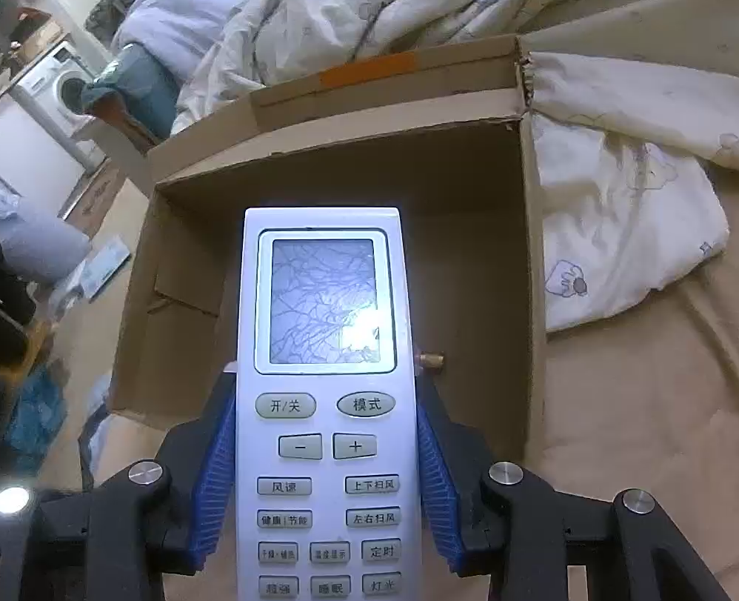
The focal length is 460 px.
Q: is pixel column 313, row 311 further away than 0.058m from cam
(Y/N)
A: Y
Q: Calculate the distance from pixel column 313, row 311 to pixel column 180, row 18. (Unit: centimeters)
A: 66.2cm
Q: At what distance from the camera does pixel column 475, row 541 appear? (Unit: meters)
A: 0.069m
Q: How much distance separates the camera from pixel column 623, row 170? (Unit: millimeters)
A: 302mm
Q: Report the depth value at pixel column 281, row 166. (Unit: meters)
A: 0.292m
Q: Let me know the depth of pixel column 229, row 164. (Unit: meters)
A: 0.296m
